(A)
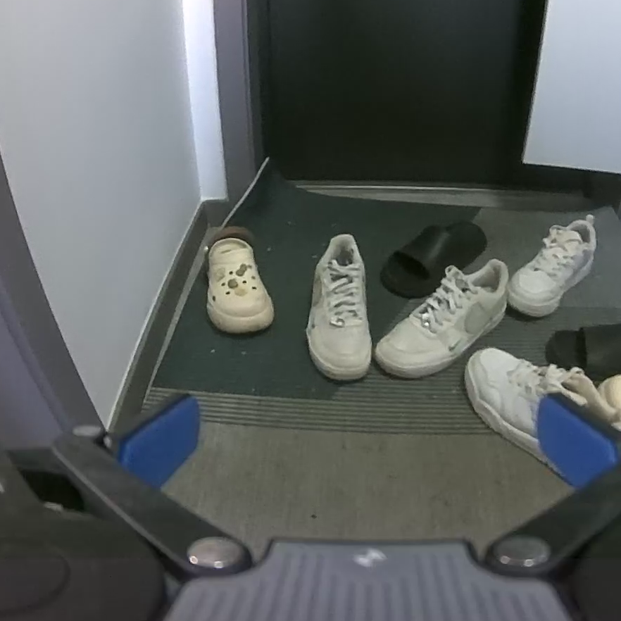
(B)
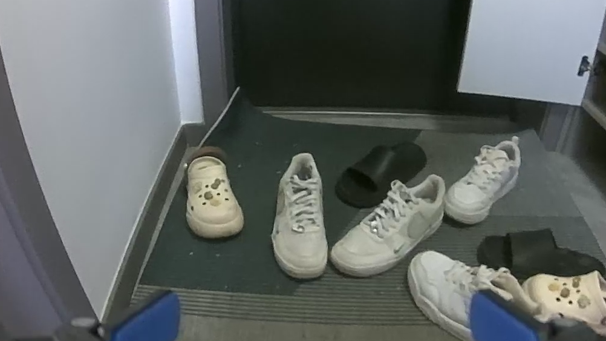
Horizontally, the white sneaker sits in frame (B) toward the right.
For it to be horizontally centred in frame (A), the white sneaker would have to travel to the left.
